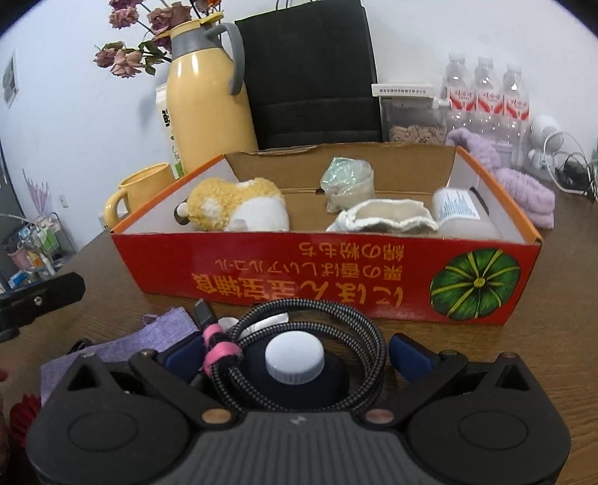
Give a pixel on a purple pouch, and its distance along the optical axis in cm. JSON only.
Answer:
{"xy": [149, 332], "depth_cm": 19.1}

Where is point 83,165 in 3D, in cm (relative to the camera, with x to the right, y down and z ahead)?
(-94.6, -45.6, 88.2)

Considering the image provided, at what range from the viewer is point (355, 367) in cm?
14.8

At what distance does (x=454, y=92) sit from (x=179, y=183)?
49.2 centimetres

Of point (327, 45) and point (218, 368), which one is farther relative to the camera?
point (327, 45)

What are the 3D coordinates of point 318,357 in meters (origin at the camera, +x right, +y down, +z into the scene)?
(0.009, 0.043, 0.128)

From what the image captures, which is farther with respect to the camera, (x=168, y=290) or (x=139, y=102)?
(x=139, y=102)

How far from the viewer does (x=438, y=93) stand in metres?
0.430

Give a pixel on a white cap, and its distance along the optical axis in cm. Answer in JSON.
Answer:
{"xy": [295, 357], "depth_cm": 13.0}

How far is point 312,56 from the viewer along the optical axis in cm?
38.0

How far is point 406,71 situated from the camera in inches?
16.63

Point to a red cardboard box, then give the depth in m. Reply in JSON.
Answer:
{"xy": [262, 269], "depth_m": 0.178}

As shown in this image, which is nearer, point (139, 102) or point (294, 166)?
point (294, 166)

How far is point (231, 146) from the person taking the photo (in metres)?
0.401

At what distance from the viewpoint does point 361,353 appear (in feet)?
0.436

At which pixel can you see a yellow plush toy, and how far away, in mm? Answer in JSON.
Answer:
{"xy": [235, 203], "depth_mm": 256}

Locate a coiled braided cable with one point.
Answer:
(336, 335)

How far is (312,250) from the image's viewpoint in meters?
0.158

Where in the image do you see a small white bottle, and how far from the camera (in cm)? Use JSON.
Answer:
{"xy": [462, 214], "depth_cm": 15.3}

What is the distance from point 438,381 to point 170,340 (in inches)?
7.03

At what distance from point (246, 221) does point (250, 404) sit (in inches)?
6.57

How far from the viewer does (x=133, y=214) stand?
23.1 cm

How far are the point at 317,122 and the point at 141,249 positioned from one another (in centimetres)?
39.1
